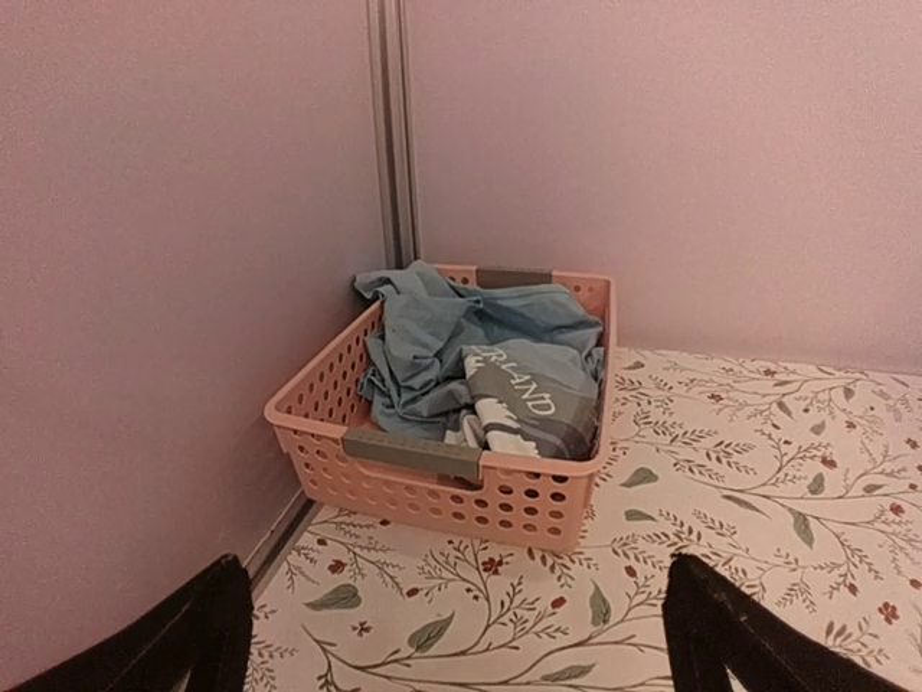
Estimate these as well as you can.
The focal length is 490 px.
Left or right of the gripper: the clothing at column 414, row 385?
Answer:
The clothing at column 414, row 385? left.
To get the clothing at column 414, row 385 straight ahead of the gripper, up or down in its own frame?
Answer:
It's down.
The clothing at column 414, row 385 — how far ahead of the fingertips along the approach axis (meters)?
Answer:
Close to 0.277 m.
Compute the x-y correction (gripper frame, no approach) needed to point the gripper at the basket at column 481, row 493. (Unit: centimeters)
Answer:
It's 1.3 cm to the right and 10.7 cm down.
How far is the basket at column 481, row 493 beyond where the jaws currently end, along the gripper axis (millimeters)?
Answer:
143 mm more.
